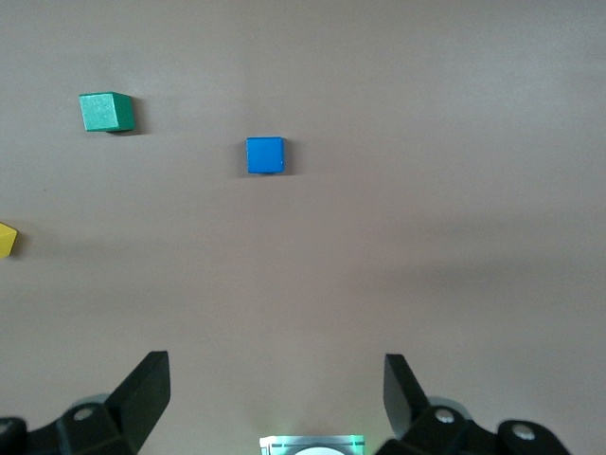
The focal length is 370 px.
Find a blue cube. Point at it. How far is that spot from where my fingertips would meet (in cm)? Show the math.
Where the fingertips would meet: pixel (281, 362), depth ≈ 16.4 cm
Blue cube: pixel (263, 151), depth ≈ 50.9 cm
Ahead = object depth - fingertip depth = 50.9 - 16.4 = 34.5 cm
Right of the fingertips ≈ -4.7 cm
Down from the fingertips ≈ -16.8 cm
Total distance = √(ahead² + right² + down²) = √(34.5² + (-4.7)² + (-16.8)²) = 38.7 cm
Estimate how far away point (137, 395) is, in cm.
12.0
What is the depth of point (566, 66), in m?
0.52
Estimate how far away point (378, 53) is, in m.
0.52
